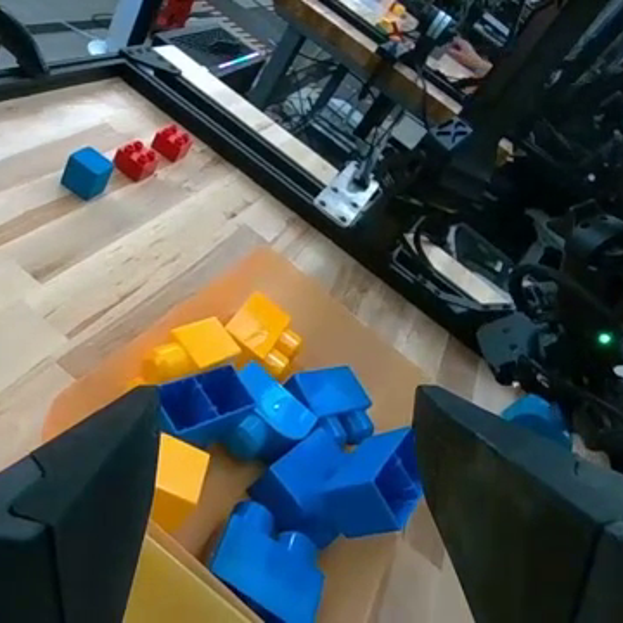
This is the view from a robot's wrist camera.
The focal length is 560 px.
finger alignment to the large blue block located at 372,487 (mm; count right and up as positive)	[60, -133]
finger alignment to the small blue block located at 89,170 (mm; count right and up as positive)	[-140, 10]
gripper lateral delta to the smaller blue block located at 208,404 (mm; use signs: + is right)	-29
forward gap from the gripper tips along the approach axis to the small blue block located at 89,170 (mm)	392
